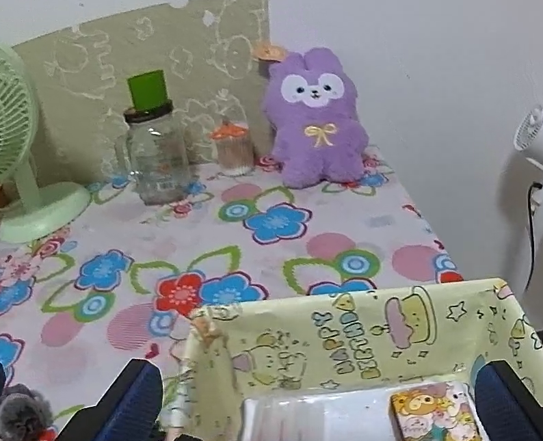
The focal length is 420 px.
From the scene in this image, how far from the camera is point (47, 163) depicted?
0.718 metres

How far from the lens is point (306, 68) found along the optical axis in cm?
62.1

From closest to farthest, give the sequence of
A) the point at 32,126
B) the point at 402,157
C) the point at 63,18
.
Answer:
the point at 32,126, the point at 63,18, the point at 402,157

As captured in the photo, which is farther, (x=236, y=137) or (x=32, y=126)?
(x=236, y=137)

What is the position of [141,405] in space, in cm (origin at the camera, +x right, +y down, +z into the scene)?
(-3.4, 4.6, 9.7)

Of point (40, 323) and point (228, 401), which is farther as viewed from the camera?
point (40, 323)

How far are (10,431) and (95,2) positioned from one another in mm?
622

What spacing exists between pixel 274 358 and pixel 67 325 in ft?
0.861

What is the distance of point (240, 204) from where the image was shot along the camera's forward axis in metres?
0.583

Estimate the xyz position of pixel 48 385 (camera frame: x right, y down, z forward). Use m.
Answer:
(-0.212, 0.147, 0.332)

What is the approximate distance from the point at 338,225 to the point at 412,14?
403 millimetres

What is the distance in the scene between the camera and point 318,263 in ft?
1.455

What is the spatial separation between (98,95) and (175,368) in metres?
0.523

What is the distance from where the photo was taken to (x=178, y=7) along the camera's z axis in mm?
607

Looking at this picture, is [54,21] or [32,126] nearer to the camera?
[32,126]

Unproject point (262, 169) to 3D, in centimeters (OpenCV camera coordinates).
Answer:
(-1.4, -8.1, 67.3)

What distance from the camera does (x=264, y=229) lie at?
1.691ft

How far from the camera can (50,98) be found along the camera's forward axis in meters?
0.660

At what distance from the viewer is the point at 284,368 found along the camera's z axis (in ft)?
0.878

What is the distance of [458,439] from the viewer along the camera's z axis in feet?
0.699

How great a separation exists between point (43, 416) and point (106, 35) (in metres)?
0.576

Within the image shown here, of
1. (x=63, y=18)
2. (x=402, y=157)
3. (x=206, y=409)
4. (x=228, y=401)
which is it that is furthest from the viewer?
(x=402, y=157)

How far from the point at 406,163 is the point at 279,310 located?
23.18 inches
